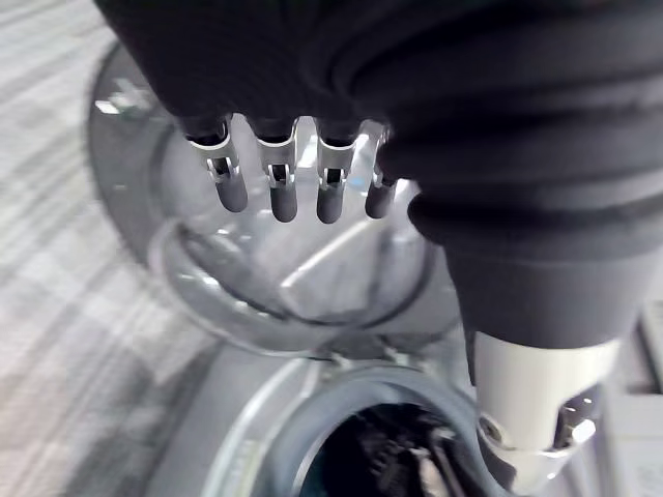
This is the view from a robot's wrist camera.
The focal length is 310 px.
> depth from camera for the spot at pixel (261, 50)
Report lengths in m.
I'd estimate 0.060m.
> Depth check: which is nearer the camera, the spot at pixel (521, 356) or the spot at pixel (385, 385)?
The spot at pixel (521, 356), I think.
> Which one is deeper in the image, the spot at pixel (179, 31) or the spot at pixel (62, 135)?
The spot at pixel (62, 135) is deeper.
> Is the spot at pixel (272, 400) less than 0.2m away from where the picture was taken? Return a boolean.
false
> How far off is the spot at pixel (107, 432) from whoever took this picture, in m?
The spot at pixel (107, 432) sits about 0.524m away.
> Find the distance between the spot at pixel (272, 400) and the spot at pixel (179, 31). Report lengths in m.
It comes to 0.499m.
